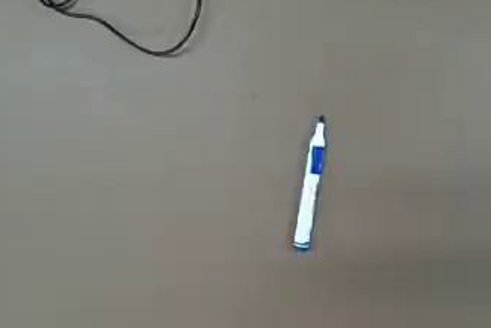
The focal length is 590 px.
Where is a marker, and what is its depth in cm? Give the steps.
Pixel: (319, 141)
Edge pixels: (300, 250), (322, 116)
Size in pixels = √((322 - 300)² + (250 - 116)²) = 136 px
True size ≈ 13.9 cm
Distance = focal length × true size / size in pixels = 590 × 13.9 / 136 = 60.3 cm
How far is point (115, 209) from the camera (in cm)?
60.5
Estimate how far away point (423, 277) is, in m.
0.613
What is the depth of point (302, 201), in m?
0.598
